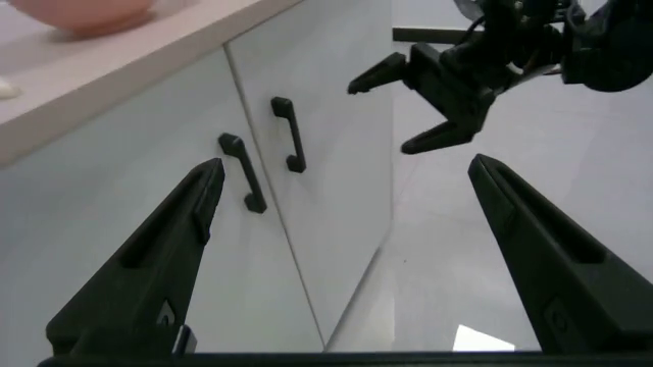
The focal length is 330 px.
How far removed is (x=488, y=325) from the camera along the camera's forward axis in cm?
81.2

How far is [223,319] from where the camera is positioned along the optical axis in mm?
414

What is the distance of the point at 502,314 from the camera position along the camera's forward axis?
825 mm

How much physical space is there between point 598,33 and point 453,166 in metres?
0.96

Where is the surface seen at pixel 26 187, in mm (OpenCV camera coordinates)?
(-192, -1, 214)

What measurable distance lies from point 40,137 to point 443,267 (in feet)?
3.08

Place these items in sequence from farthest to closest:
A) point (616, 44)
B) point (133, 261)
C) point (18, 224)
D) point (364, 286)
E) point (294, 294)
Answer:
point (364, 286), point (294, 294), point (616, 44), point (18, 224), point (133, 261)

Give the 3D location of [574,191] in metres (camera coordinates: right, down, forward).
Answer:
(0.832, 0.008, 1.082)

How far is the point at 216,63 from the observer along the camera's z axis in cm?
32.4

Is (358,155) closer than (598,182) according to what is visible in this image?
Yes

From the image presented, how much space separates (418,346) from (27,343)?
764mm

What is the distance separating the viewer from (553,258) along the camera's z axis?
83 mm

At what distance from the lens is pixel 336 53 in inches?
19.84

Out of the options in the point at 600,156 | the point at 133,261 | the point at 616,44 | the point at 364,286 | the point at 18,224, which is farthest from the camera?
the point at 600,156

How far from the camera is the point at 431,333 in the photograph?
0.82 m

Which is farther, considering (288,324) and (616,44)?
(288,324)

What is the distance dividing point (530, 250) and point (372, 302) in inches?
34.16

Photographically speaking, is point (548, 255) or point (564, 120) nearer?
point (548, 255)

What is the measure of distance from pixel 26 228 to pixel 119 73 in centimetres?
12.2

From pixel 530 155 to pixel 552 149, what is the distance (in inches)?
3.75

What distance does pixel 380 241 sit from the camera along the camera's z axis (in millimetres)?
899

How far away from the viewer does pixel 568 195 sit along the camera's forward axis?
1.07m

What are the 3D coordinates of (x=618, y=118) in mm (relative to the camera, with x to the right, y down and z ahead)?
(1202, -284, 1328)
